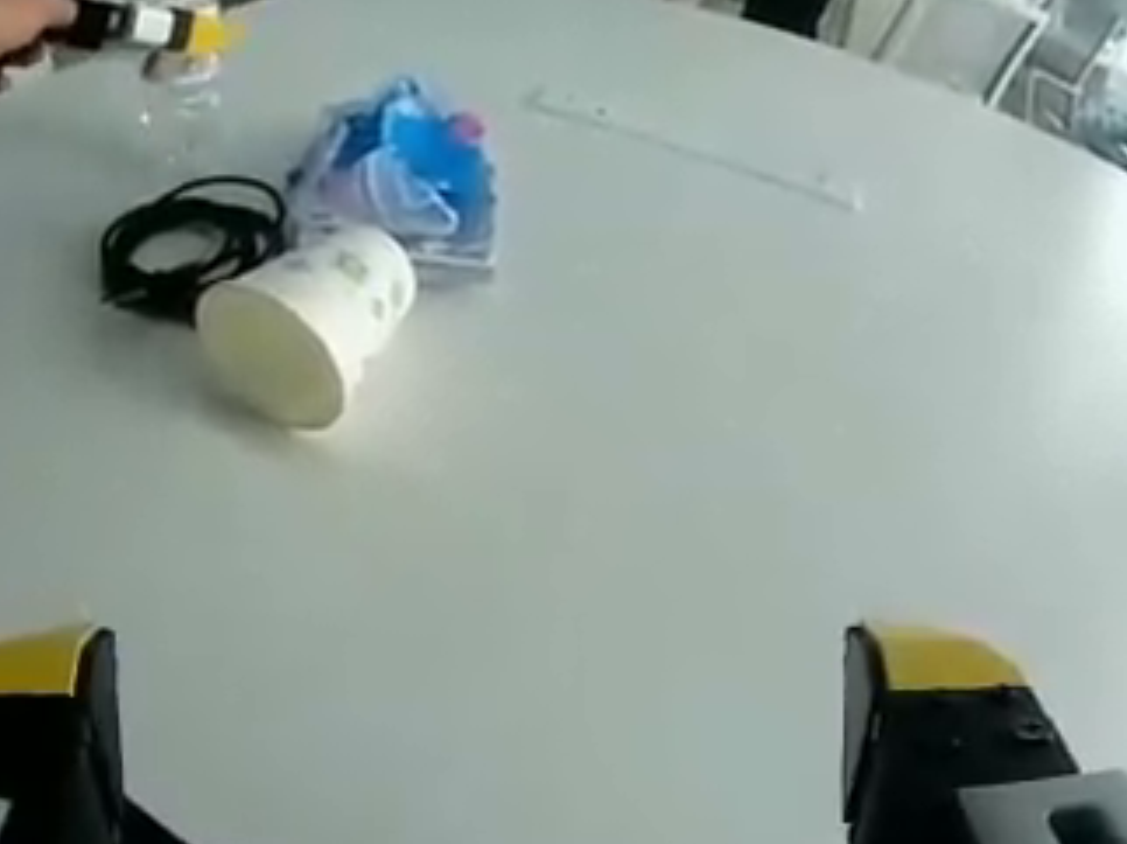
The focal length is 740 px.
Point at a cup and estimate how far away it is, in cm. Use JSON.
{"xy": [295, 330], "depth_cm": 28.1}
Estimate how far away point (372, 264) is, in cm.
32.3
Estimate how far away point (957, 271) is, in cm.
47.1
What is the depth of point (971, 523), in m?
0.28
